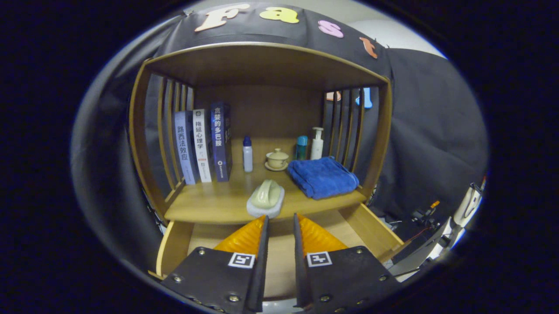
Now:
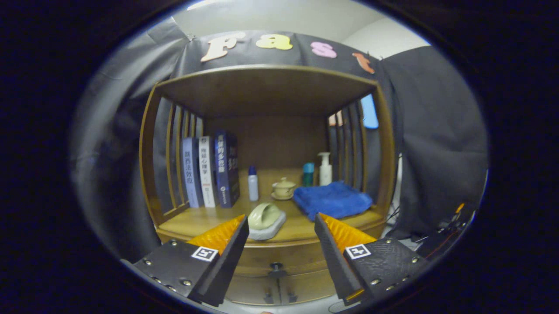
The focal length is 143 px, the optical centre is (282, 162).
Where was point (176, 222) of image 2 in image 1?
[179, 207]
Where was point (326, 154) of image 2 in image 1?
[319, 129]
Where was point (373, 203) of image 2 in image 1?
[360, 183]
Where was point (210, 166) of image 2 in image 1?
[205, 140]
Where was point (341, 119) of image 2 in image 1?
[340, 96]
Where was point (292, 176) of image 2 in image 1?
[285, 146]
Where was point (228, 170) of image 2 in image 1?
[225, 143]
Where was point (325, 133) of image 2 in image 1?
[320, 106]
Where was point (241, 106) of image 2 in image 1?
[240, 75]
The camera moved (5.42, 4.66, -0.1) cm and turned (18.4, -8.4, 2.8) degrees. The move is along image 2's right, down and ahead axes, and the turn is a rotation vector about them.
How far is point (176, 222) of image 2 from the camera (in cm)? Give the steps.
In image 1: (179, 207)
Lens distortion: too large to triangulate
Depth ≈ 24.7 cm
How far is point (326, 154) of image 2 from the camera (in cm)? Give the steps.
In image 1: (319, 129)
Lens distortion: too large to triangulate
Depth ≈ 51.0 cm
